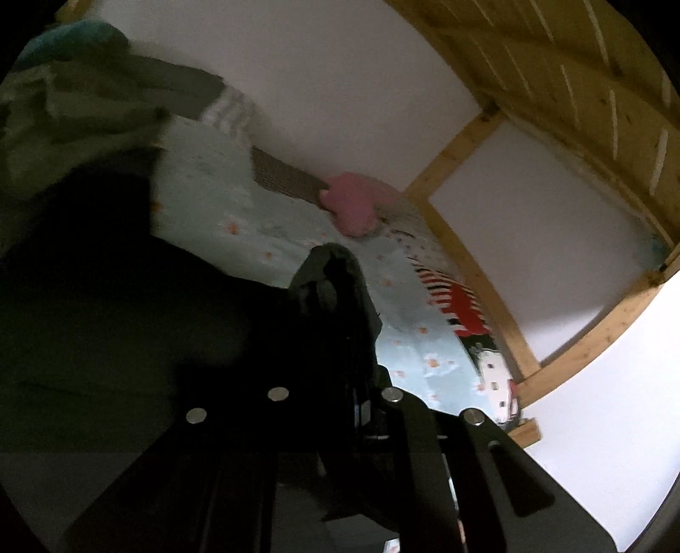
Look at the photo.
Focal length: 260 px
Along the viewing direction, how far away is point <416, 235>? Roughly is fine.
102cm
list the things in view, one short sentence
There's a black gripper, patterned bedding, a pink plush-looking item, a red, black and white fabric item, rumpled grey-green cloth, wooden beams and white walls.
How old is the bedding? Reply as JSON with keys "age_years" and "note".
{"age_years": null, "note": "can't tell age from a photo"}
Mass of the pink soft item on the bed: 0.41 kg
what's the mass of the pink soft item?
0.41 kg
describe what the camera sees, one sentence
A dim, tilted wrist-cam view past a dark gripper of a bed with light blue patterned bedding, set against white walls with wooden beams.
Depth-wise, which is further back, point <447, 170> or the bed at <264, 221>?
Point <447, 170>
